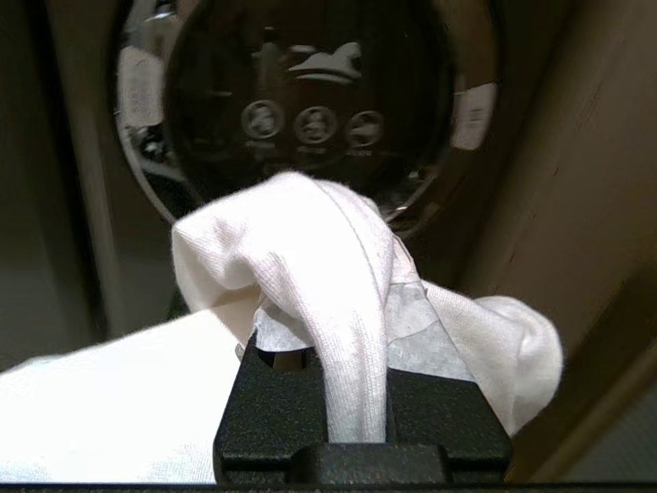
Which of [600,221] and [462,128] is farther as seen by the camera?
[600,221]

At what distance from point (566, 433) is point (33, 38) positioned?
846mm

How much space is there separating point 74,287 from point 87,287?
0.097 feet

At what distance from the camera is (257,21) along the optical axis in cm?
53.6

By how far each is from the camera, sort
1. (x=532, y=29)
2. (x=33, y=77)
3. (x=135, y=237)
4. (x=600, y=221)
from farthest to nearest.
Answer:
(x=600, y=221)
(x=135, y=237)
(x=532, y=29)
(x=33, y=77)

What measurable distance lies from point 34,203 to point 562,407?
31.38 inches

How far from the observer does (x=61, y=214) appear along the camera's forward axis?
0.68 meters

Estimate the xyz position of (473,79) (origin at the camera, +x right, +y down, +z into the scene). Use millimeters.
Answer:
(203, -235, 641)

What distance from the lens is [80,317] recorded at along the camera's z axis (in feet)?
2.63

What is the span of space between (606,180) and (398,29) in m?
0.46

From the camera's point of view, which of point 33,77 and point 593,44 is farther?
point 593,44

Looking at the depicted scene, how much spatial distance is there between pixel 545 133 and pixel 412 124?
230 millimetres

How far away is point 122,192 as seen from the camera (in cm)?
63.7

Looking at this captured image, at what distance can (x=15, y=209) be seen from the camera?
2.076 ft

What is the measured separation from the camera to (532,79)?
2.206 feet

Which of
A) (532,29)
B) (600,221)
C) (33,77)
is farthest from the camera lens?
(600,221)

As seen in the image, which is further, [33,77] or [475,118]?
[475,118]

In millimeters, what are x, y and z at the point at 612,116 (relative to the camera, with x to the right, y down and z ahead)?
(432, -199, 705)

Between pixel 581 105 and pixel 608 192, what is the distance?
0.19 m

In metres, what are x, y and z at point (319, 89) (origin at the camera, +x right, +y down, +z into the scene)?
(-0.012, -0.213, 0.603)

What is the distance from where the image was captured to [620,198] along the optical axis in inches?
31.97

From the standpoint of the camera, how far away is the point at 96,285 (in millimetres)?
807

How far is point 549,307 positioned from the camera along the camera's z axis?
959mm
